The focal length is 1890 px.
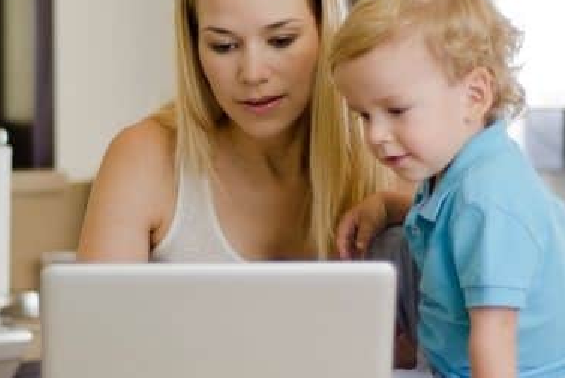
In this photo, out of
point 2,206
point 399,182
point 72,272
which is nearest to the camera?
point 72,272

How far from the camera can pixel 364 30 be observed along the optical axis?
1.84m

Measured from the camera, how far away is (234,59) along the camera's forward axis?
7.08 ft

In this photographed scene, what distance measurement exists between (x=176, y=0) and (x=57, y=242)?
2044 mm

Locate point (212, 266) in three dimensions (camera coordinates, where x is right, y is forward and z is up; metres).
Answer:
(-0.06, 1.61, -0.07)

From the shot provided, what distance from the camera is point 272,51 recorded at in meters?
2.16

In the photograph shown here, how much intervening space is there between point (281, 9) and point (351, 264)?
0.60 m

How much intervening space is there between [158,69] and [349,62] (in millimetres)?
2607

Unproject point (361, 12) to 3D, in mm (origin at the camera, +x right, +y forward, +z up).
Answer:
(77, 1850, 171)

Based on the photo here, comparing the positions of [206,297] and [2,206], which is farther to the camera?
[2,206]

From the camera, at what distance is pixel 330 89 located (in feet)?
7.25

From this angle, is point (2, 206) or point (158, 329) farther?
point (2, 206)

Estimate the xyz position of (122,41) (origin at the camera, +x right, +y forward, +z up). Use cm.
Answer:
(-37, 439, 34)

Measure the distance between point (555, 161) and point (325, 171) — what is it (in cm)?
230

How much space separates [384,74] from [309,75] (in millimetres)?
355

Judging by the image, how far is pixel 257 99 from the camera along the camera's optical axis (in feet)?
7.12

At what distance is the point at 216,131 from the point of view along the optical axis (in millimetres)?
2331

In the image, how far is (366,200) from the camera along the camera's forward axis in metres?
2.20

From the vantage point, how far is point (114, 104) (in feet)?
14.3

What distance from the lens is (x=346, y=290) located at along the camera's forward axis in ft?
5.32

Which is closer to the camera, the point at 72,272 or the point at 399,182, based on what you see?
the point at 72,272

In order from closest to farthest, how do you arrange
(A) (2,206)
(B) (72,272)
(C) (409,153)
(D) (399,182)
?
(B) (72,272)
(C) (409,153)
(D) (399,182)
(A) (2,206)

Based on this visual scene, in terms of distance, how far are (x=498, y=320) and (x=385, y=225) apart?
0.38 meters
